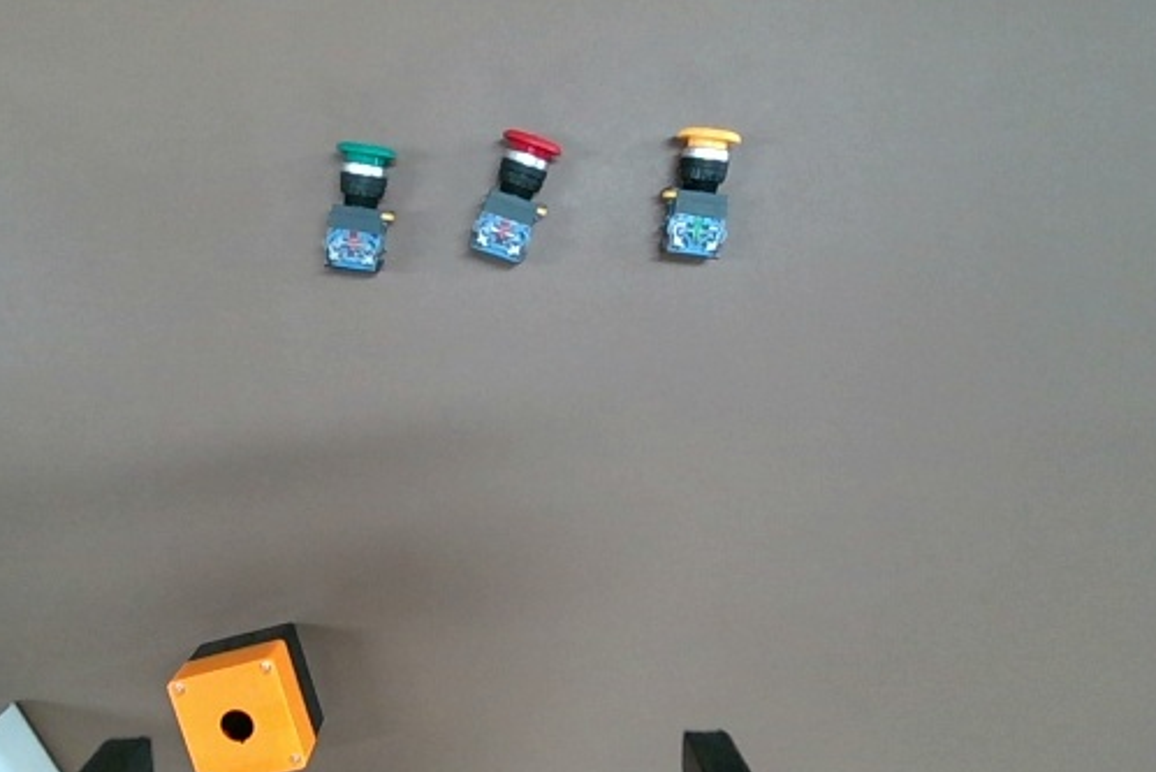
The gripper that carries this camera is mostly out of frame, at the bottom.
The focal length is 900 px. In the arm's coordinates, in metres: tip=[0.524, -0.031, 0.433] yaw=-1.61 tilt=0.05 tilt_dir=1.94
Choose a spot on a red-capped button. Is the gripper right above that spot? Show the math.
Red-capped button: pixel (522, 140)
Going straight down, the gripper lands at: (486, 422)
Gap right in the image ≈ 0.024 m
Gap up in the image ≈ 0.177 m
Image right, in the arm's axes = (cos(yaw), sin(yaw)) = (cos(-1.61), sin(-1.61)) = (-0.039, -0.999)
Image up, in the arm's axes = (-sin(yaw), cos(yaw)) = (0.999, -0.039)
Move = gap right × image right + gap up × image up = 0.024 × (-0.039, -0.999) + 0.177 × (0.999, -0.039) = (0.176, -0.031) m
New position = tip + move = (0.524, -0.031) + (0.176, -0.031) = (0.700, -0.062) m
Length of the move = √(0.176² + (-0.031)²) = 0.179 m
Lined up (within 0.02 m)? 0.179 ≥ 0.02, so no
